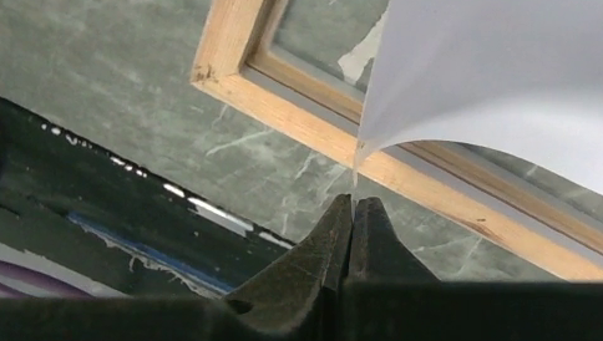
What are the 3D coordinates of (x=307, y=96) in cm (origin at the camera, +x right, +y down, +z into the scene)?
(0.3, -2.8, 20.1)

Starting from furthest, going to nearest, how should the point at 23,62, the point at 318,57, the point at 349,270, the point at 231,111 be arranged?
the point at 23,62
the point at 231,111
the point at 318,57
the point at 349,270

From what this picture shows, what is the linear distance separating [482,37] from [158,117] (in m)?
0.149

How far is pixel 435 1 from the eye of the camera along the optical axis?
163 mm

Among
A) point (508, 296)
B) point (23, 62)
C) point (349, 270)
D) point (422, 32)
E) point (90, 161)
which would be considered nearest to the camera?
point (508, 296)

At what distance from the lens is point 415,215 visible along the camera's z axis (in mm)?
241

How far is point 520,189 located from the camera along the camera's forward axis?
0.209 m

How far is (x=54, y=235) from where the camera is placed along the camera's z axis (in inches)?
13.42

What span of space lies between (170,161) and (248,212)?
1.76 inches

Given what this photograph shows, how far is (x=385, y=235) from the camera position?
108mm

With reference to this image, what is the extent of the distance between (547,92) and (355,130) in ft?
0.226

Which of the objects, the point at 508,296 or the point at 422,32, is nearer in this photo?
the point at 508,296

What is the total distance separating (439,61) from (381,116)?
0.028 m

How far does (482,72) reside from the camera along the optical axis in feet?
0.572

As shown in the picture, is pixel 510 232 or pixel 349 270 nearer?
pixel 349 270

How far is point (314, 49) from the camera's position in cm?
19.8

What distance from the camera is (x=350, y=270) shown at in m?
0.091

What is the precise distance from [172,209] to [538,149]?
0.187 m

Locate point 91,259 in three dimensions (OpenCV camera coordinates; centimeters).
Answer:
(-12.3, 5.2, 34.6)

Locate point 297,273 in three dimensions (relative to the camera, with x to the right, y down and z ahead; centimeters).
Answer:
(0.0, 1.7, 9.1)

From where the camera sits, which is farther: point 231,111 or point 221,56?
point 231,111

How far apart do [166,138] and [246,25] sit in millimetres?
98

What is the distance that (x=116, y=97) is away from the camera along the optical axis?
0.251 metres
